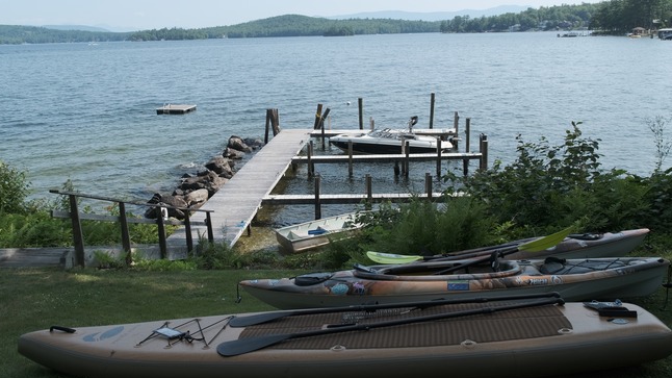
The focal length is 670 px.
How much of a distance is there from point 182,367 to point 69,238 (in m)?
8.57

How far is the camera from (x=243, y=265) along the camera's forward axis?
12.6m

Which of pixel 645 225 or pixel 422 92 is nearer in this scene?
pixel 645 225

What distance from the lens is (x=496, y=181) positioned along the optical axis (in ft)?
42.0

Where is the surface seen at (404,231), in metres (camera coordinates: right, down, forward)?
(1.00, 0.63, 9.88)

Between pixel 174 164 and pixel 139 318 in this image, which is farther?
pixel 174 164

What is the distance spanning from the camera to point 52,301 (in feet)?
28.5

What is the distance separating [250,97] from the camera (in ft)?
204

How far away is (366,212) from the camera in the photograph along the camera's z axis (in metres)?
12.6

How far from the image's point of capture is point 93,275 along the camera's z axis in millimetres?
10519

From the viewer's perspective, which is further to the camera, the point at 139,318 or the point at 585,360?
the point at 139,318

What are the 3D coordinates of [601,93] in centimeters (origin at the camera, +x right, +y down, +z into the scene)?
(2119, -765, 5380)

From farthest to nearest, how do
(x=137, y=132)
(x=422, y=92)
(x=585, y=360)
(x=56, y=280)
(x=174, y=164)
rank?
(x=422, y=92), (x=137, y=132), (x=174, y=164), (x=56, y=280), (x=585, y=360)

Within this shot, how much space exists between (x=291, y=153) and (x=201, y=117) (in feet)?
70.1

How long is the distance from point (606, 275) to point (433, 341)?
2665 millimetres

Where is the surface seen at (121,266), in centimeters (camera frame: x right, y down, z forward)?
(-377, 135, 1159)

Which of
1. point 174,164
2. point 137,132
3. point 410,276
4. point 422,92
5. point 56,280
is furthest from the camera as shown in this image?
point 422,92

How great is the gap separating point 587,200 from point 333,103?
45195mm

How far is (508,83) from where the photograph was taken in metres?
66.3

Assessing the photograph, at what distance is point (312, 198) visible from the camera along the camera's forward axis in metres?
21.4

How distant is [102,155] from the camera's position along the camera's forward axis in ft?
111

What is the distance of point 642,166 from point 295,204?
52.3 feet

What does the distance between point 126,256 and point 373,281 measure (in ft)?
20.5
